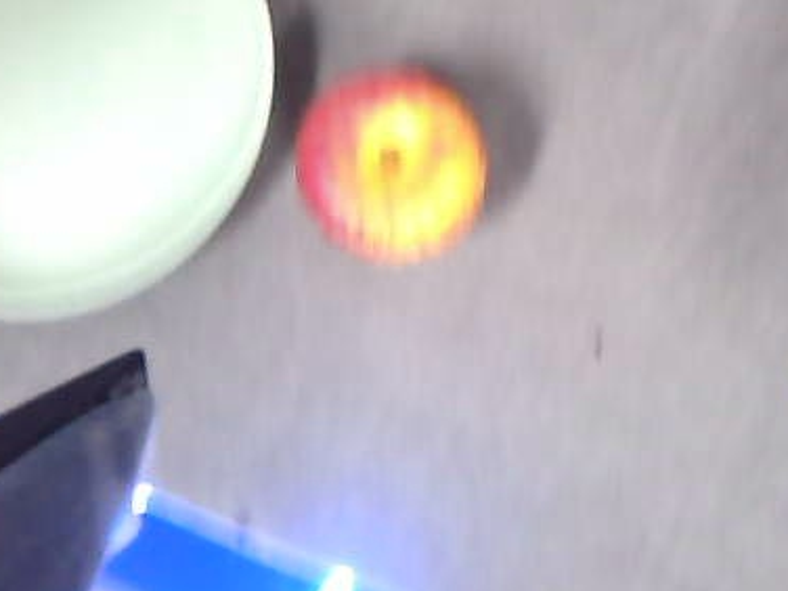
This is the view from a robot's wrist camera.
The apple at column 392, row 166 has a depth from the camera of 13.2 inches.
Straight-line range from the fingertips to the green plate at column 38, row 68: 13.6 inches.
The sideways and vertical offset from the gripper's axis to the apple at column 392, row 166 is 1.3 inches left and 1.6 inches down.
